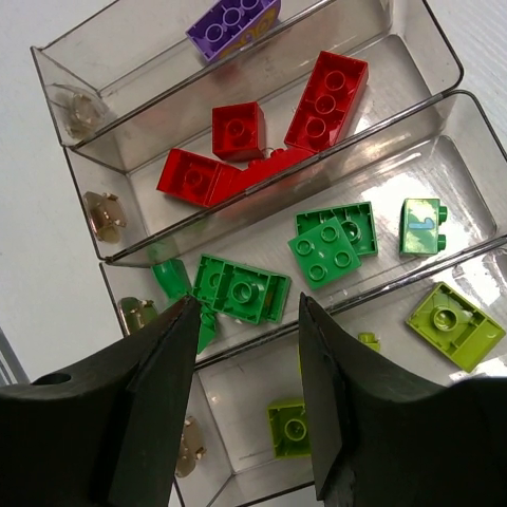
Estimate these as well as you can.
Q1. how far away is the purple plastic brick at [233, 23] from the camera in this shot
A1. 28.2 centimeters

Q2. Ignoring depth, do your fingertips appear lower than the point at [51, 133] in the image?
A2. yes

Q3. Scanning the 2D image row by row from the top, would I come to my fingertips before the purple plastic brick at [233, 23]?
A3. no

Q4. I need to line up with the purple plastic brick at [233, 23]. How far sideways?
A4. 1.7 centimeters left

